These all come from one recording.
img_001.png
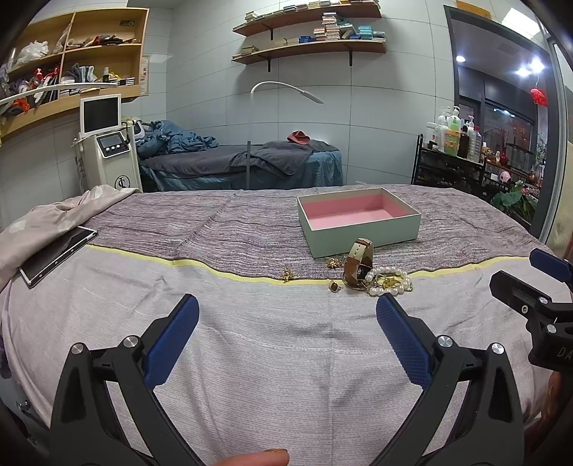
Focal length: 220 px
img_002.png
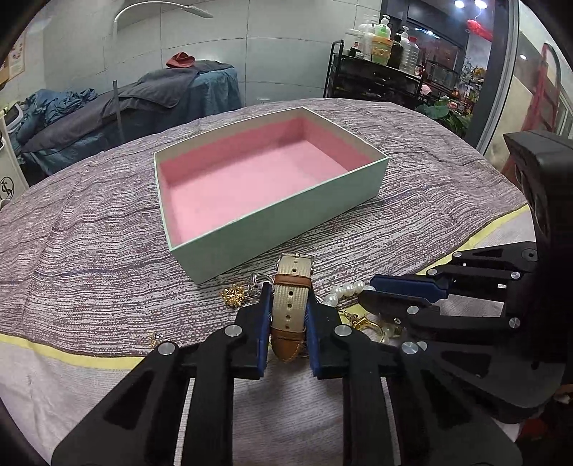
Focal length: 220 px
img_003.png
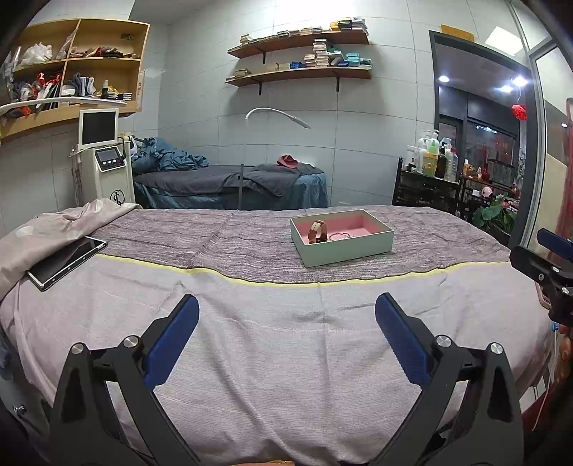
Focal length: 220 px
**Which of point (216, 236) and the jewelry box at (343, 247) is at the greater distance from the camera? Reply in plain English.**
As for point (216, 236) and the jewelry box at (343, 247), the farther away is point (216, 236).

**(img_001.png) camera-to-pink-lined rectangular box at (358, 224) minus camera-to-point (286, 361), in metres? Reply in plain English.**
Seen from the camera, the pink-lined rectangular box at (358, 224) lies further off than point (286, 361) by about 0.140 metres.

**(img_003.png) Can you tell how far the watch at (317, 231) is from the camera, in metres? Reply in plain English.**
The image puts the watch at (317, 231) at a depth of 0.459 metres.

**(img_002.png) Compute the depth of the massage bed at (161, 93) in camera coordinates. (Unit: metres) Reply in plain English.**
The image puts the massage bed at (161, 93) at a depth of 0.567 metres.

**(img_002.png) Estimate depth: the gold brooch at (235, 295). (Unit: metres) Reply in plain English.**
The depth of the gold brooch at (235, 295) is 0.152 metres.

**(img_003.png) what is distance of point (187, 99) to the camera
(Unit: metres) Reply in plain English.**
Point (187, 99) is at a depth of 2.005 metres.

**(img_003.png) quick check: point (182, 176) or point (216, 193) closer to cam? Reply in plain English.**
When point (182, 176) and point (216, 193) are compared by distance to the camera, the closer is point (216, 193).

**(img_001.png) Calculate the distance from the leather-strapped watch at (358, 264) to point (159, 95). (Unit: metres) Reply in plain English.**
Measured point to point, the leather-strapped watch at (358, 264) and point (159, 95) are 3.088 metres apart.

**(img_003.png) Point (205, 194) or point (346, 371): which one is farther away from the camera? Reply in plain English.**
Of point (205, 194) and point (346, 371), the more remote from the camera is point (205, 194).

